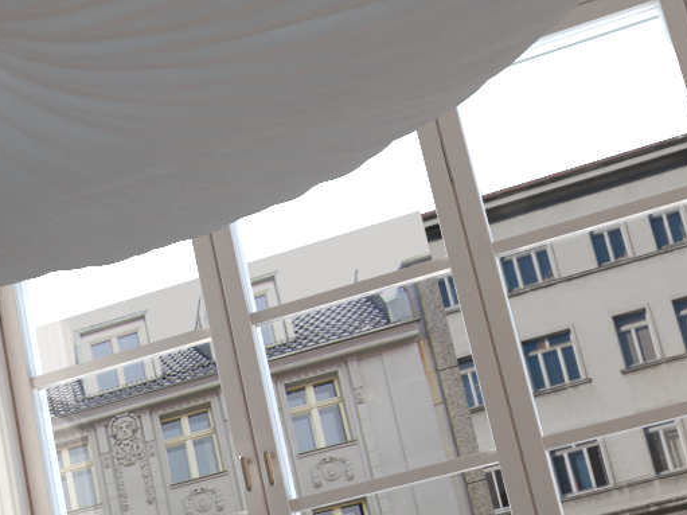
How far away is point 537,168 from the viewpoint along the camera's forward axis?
28587 mm

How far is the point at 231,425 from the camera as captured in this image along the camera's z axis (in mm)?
3215

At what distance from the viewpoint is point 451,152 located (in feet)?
10.7

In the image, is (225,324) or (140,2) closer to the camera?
(140,2)

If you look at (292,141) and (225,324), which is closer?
(292,141)

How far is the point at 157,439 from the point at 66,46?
63989mm

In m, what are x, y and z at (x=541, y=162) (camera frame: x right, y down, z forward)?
(4.62, -2.19, 28.55)

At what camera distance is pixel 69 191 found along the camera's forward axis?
112 centimetres

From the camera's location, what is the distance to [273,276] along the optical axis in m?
63.1

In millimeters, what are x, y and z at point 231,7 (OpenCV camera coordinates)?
(-80, -177, 872)

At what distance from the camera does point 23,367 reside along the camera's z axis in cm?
342

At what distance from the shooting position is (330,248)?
62400mm

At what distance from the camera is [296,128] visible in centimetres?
110

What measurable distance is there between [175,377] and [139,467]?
528 cm

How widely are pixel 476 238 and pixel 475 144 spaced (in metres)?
26.2

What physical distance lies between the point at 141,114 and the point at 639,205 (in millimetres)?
2298

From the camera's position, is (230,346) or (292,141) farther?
(230,346)

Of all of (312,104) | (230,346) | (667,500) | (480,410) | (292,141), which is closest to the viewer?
(312,104)

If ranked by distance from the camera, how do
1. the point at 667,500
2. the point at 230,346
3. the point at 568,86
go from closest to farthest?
the point at 230,346 → the point at 568,86 → the point at 667,500

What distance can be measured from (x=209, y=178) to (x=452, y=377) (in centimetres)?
5884

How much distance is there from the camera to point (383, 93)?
1.10m

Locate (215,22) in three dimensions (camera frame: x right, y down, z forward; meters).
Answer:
(-0.09, -0.17, 0.89)

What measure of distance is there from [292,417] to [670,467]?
62.6ft
